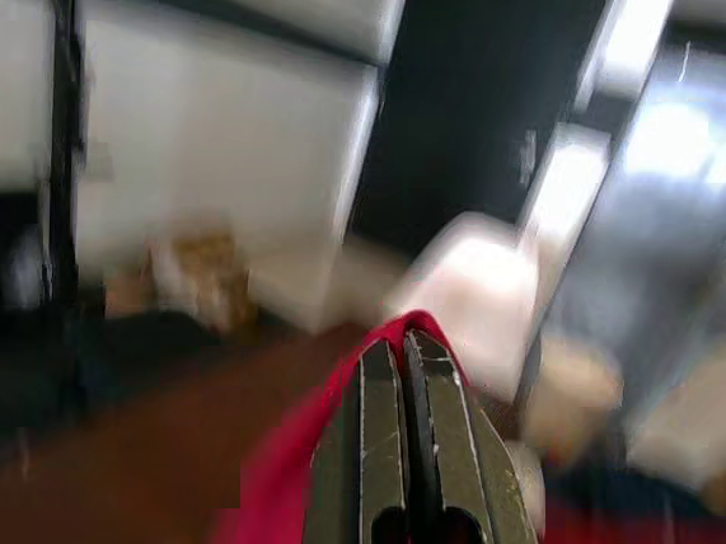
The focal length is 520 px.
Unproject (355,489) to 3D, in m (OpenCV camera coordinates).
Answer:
(-0.001, 0.028, 0.066)

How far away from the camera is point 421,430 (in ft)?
0.249

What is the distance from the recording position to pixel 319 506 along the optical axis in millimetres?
65

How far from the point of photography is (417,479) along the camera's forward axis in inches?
2.82

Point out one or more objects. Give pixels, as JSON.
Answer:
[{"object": "red cloth", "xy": [273, 500]}]

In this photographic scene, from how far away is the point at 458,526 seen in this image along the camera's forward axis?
0.063 meters

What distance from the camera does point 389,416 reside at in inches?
3.03

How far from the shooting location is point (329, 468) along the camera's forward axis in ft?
0.229

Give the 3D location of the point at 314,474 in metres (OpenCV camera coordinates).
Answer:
(-0.007, 0.027, 0.069)

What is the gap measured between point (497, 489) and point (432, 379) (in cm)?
2.0

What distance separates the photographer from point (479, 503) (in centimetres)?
6.4

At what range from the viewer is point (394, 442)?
0.073 meters
